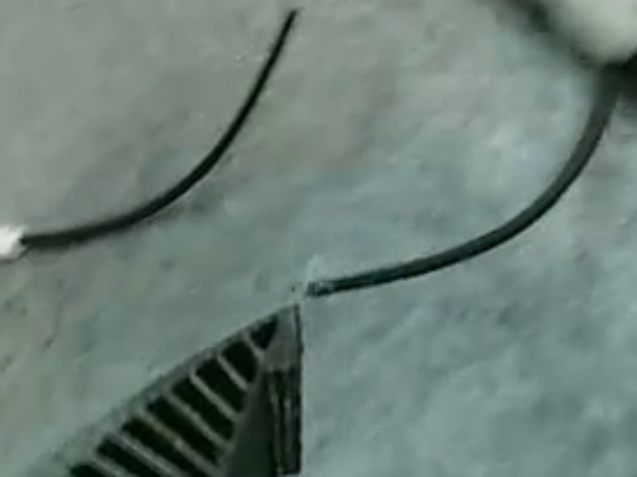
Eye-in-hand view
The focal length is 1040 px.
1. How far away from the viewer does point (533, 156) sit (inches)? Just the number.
10.1
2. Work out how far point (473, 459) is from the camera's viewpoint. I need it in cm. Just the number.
22.6
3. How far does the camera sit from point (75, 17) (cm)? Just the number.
38.9
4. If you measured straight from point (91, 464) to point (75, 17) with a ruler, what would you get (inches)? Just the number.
12.4
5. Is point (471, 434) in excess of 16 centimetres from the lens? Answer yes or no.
yes
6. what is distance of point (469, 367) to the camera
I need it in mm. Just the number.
237
